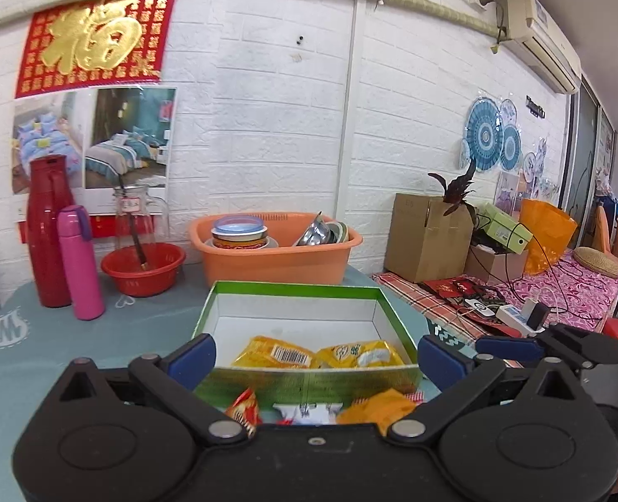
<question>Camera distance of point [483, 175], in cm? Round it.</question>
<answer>110 centimeters</answer>
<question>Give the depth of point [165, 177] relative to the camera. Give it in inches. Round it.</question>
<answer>24 inches</answer>
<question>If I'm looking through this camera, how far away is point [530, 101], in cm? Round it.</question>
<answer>112 centimeters</answer>
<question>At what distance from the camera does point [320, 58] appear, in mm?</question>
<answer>677 millimeters</answer>
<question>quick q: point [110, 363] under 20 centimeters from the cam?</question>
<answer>no</answer>
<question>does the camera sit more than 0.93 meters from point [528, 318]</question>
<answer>no</answer>
